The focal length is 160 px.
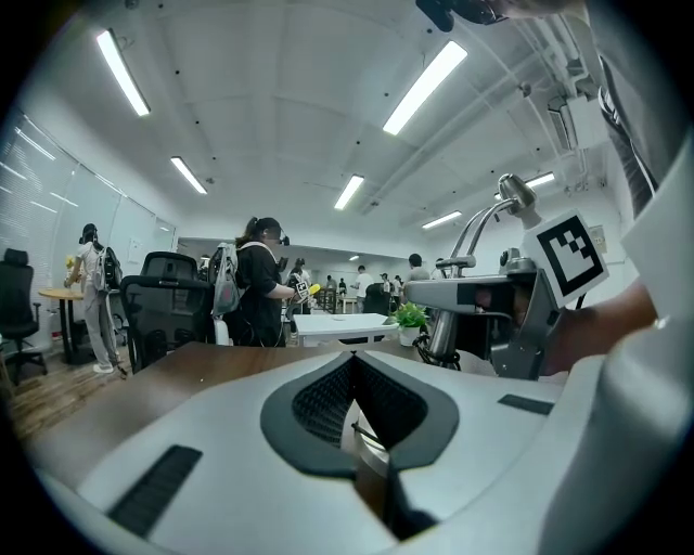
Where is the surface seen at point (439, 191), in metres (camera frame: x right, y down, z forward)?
(2.169, -2.003, 3.336)

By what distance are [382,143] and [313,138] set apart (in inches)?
46.71

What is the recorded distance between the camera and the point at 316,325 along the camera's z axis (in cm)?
113.0

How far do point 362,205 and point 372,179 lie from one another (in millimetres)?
1052

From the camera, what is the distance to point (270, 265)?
0.939 metres

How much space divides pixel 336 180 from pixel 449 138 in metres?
2.450

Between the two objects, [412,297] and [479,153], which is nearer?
[412,297]

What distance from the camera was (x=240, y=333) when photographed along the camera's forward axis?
88.7 cm

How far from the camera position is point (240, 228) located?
143.70 inches

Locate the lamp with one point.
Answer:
[518,193]

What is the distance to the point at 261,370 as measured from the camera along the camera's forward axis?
46.3 centimetres

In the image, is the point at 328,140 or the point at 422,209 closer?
the point at 328,140

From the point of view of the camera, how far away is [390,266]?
554.2 cm

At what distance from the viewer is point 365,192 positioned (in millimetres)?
3873

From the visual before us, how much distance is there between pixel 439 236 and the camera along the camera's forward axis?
17.439 ft

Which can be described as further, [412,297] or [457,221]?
[457,221]

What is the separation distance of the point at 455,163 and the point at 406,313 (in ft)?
10.996

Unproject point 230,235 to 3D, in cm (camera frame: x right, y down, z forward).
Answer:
(-296.3, -100.6, 354.9)
